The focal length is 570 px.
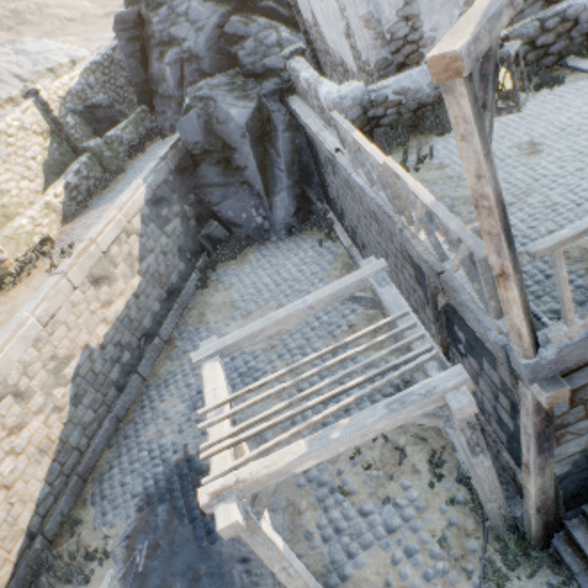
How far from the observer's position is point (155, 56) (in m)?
20.1

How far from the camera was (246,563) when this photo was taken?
352 inches

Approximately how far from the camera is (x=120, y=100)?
22.2 metres

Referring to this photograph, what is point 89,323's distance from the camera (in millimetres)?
13769

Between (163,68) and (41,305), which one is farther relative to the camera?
(163,68)

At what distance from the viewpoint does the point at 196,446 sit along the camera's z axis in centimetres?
1181

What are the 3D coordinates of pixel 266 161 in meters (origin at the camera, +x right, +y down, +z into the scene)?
(-0.84, -4.02, 17.95)

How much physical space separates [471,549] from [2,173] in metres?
15.6

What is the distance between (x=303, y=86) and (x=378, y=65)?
13.5 feet

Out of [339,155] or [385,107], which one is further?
[339,155]

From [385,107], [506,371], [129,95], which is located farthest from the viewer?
[129,95]

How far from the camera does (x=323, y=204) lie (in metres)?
17.7

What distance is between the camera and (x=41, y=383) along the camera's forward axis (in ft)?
39.9

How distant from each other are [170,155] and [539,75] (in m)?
11.2

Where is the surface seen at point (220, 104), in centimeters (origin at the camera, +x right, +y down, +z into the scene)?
(-220, -562, 1766)

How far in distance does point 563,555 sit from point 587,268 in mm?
3609

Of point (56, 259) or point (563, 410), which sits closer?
point (563, 410)

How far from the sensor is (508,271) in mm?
4916

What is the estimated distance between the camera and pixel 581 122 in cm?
876

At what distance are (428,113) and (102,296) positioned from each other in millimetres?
8742

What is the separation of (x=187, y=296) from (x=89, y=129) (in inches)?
297

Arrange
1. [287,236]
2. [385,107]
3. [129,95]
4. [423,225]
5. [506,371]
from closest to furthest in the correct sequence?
[506,371] → [423,225] → [385,107] → [287,236] → [129,95]

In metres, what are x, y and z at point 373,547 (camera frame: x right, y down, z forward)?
(1.19, 3.80, 8.21)
